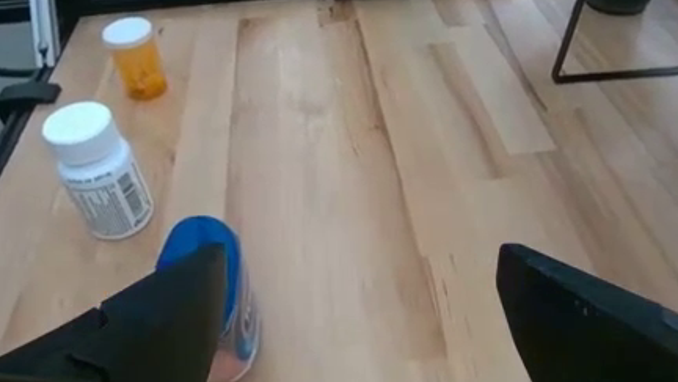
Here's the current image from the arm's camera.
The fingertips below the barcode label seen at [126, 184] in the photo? yes
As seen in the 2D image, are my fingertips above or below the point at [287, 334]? above
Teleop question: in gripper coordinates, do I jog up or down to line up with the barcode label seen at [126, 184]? down
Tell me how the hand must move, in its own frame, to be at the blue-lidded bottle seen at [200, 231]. 72 mm left; 63 mm down; 139 mm forward
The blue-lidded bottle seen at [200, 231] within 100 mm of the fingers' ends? no
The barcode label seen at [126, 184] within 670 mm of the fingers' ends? yes
